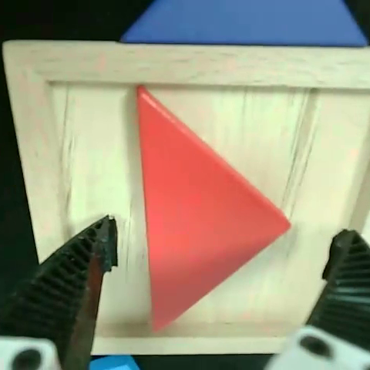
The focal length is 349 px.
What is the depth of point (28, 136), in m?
0.109
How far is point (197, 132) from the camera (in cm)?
11.6
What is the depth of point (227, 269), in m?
0.137
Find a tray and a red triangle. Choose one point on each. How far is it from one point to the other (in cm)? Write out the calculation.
Tray: pixel (28, 154), depth ≈ 11.2 cm
Red triangle: pixel (190, 209), depth ≈ 12.5 cm
Difference across the image ≈ 5.6 cm
Depth difference = 12.5 − 11.2 = 1.3 cm
Distance = √(difference across the image² + depth difference²) = √(5.6² + 1.3²) = 5.7 cm
